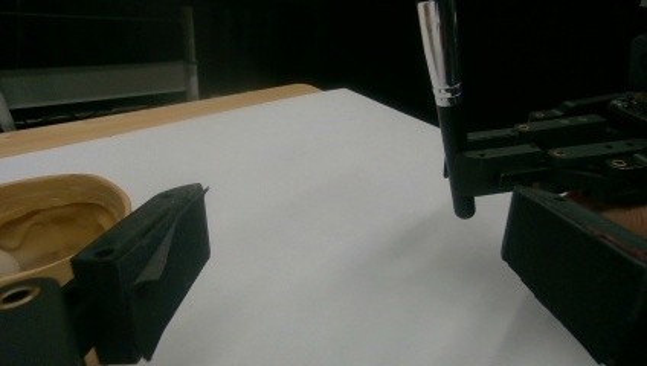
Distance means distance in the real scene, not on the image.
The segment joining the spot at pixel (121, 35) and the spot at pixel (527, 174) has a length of 1.74 m.
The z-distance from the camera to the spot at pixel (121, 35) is 1.44 m.
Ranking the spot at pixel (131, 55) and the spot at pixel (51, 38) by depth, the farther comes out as the spot at pixel (131, 55).
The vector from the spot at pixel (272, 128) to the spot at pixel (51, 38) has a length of 1.39 m.
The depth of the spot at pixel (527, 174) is 0.16 m.
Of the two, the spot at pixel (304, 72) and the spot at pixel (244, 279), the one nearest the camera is the spot at pixel (244, 279).
